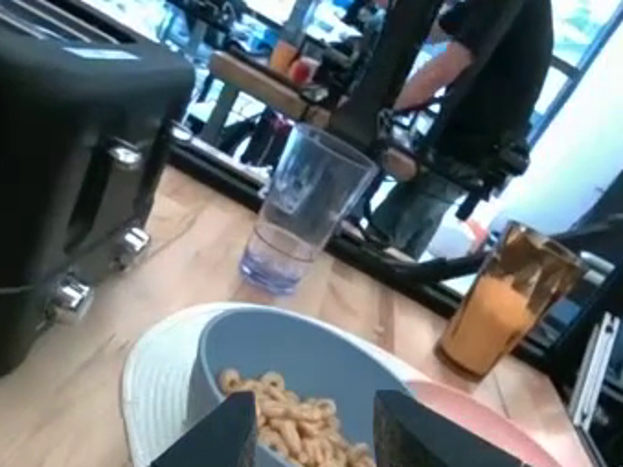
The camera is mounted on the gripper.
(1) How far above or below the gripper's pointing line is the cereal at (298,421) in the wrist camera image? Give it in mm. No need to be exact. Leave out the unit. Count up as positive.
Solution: -113
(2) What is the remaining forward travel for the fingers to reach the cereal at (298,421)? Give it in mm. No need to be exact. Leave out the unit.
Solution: 194
